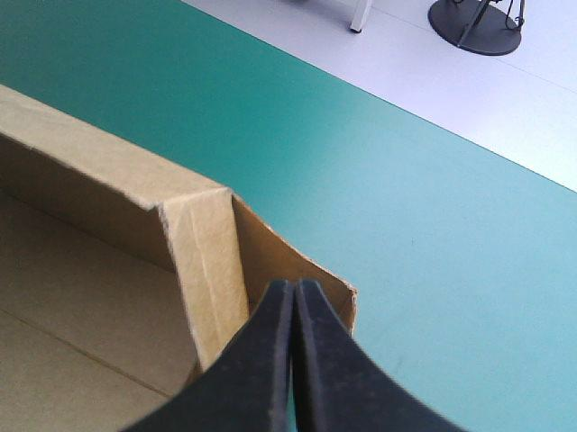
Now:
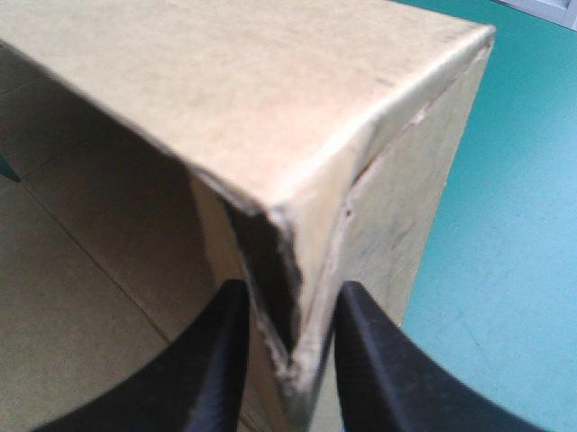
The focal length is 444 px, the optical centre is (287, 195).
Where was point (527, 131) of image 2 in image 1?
[284, 153]
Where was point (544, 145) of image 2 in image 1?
[293, 160]
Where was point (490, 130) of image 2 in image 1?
[265, 154]
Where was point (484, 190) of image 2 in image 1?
[261, 192]
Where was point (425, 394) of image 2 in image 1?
on the gripper
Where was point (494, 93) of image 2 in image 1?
[267, 128]
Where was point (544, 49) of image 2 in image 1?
[296, 95]
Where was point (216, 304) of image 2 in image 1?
on the gripper
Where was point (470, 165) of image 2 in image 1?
[253, 177]
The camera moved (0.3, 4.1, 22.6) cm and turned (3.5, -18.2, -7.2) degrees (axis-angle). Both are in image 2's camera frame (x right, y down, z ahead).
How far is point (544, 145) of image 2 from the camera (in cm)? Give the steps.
Same point in image 1: (293, 160)
Lens distortion: small
Without the rotation = (293, 160) rotated by (-3.5, 18.2, 7.2) degrees = (442, 196)
Disparity in x = 442 - 544 = -102 px
Pixels from centre = 442 - 287 = 155 px
Depth = (focal length × move right - pixels from centre × move ahead) / disparity = (444 × 0.3 - 155 × 22.6) / (-102) = (133.2 - 3503) / (-102) = -3369.8 / (-102) = 33.0 cm
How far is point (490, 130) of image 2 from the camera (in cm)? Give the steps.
Same point in image 1: (265, 154)
Lens distortion: small
Without the rotation = (265, 154) rotated by (-3.5, 18.2, 7.2) degrees = (412, 187)
Disparity in x = 412 - 490 = -78 px
Pixels from centre = 412 - 287 = 125 px
Depth = (focal length × move right - pixels from centre × move ahead) / disparity = (444 × 0.3 - 125 × 22.6) / (-78) = (133.2 - 2825) / (-78) = -2691.8 / (-78) = 34.5 cm
